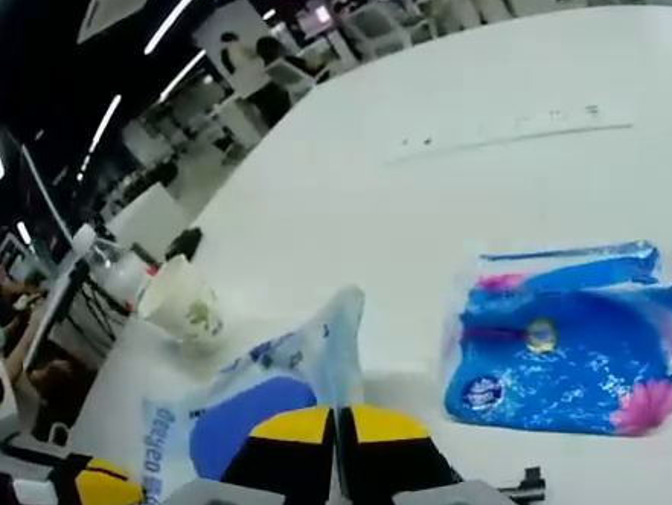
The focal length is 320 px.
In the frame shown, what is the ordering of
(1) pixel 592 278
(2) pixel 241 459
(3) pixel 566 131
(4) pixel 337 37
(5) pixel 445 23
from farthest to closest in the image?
(4) pixel 337 37 → (5) pixel 445 23 → (3) pixel 566 131 → (1) pixel 592 278 → (2) pixel 241 459

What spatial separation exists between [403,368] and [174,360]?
0.277 m

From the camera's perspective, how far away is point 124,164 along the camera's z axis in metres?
3.909

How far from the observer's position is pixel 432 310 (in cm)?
20.6

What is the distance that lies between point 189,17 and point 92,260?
4.653 meters

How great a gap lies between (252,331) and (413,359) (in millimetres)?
163

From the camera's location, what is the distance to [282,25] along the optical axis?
291.3 cm

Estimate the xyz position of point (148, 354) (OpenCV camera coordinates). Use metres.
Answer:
(-0.257, 0.141, 0.375)

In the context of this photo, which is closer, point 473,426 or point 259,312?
point 473,426

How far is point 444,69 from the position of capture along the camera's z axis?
0.508 meters

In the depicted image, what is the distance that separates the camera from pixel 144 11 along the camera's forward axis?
2.724 m

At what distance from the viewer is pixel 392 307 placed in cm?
22.7

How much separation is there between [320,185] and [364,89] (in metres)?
0.376

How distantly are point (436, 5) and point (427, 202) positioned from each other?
9.375ft

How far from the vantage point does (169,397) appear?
0.288 m

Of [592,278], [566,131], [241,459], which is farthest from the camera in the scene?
[566,131]

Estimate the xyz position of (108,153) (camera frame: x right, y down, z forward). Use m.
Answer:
(-3.342, -1.467, 3.736)

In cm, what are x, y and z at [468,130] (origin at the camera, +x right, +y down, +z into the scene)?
(15.2, -13.9, 32.8)

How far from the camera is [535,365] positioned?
0.136 meters

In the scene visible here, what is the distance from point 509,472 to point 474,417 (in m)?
0.037

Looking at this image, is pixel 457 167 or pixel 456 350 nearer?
pixel 456 350

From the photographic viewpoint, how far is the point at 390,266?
0.254 m
